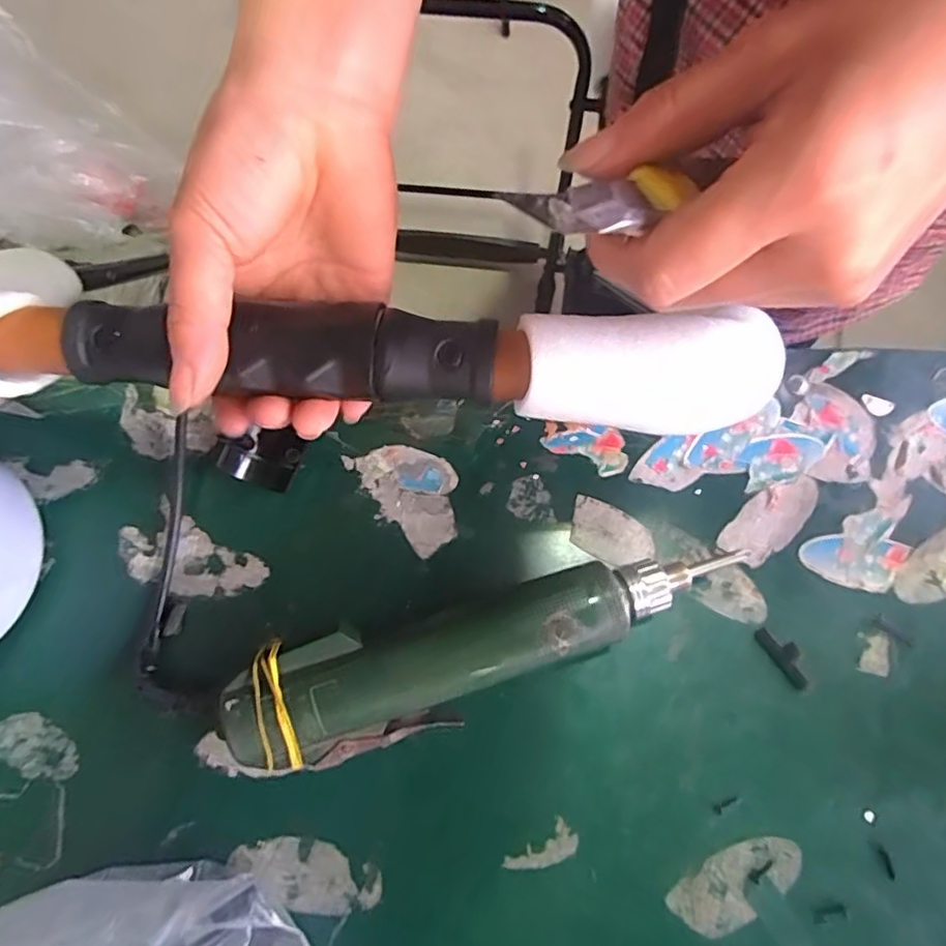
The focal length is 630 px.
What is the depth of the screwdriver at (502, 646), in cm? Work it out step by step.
Opposite edges: (219, 698), (744, 559)
Actual size parallel to the image plane ≈ 25.4 cm
Apparent size = √((744 - 219)² + (698 - 559)²) = 543 px
Depth = focal length · actual size / apparent size = 630 · 25.4 / 543 = 29.5 cm
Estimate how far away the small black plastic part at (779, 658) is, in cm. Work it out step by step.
Opposite edges: (758, 627), (806, 688)
Actual size parallel to the image plane ≈ 3.8 cm
Apparent size = √((806 - 758)² + (688 - 627)²) = 78 px
Depth = focal length · actual size / apparent size = 630 · 3.8 / 78 = 30.7 cm
